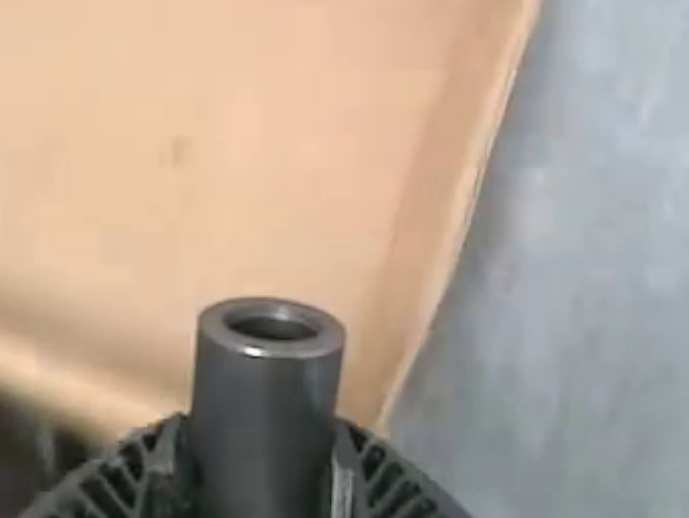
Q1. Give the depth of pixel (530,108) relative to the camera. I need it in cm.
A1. 26.5 cm.

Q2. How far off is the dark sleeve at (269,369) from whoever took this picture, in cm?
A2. 10.6 cm.

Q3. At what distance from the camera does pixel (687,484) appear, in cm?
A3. 22.9 cm.

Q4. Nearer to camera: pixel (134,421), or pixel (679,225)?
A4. Pixel (134,421).

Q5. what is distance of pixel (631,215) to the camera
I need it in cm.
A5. 25.8 cm.

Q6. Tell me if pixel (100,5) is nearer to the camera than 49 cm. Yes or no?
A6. Yes.

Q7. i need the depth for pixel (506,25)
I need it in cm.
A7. 23.5 cm.

